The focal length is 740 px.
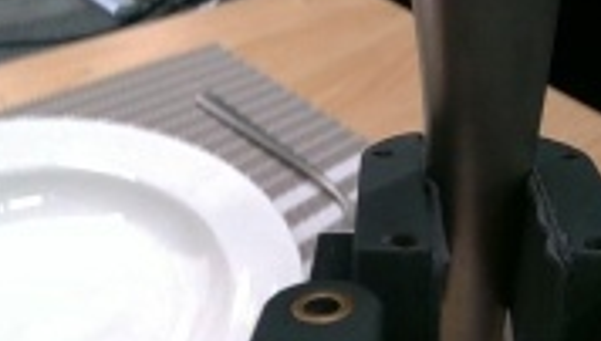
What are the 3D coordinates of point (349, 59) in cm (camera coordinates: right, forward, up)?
(3.8, 54.2, 8.1)

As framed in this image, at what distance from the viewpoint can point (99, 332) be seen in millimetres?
317

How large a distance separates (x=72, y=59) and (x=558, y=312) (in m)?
0.463

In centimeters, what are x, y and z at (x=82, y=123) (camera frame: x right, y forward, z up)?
(-10.4, 38.3, 2.3)

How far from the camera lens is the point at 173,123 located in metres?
0.454

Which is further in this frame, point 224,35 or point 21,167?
point 224,35

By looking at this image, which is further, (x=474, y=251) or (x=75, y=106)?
(x=75, y=106)

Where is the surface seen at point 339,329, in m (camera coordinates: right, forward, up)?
(0.004, 0.071, -0.015)

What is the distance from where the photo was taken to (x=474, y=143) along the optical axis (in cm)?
8.9

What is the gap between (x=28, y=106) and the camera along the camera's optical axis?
0.453 m

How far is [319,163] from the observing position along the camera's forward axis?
436 mm

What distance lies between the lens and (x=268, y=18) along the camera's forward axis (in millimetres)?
578

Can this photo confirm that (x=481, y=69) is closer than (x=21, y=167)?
Yes

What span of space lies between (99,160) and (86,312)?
8.0 centimetres

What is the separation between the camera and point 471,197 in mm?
92

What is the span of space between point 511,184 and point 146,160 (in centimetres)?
29.8

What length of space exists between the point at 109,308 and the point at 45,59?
22.8 cm

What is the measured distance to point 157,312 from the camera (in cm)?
32.7

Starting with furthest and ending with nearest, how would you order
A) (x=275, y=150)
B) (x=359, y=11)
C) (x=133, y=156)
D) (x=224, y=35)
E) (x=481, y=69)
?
(x=359, y=11), (x=224, y=35), (x=275, y=150), (x=133, y=156), (x=481, y=69)

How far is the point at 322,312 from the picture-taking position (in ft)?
0.251

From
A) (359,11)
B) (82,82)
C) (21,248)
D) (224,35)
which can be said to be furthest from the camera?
(359,11)

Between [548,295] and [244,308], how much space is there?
23.7 centimetres

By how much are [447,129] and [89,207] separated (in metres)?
0.300
